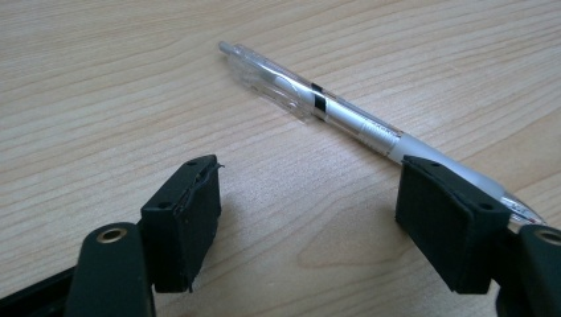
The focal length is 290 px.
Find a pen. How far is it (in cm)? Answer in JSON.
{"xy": [289, 89], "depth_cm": 12.7}
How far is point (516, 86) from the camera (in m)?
0.14
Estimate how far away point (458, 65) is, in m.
0.14
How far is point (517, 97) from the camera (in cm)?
13.5
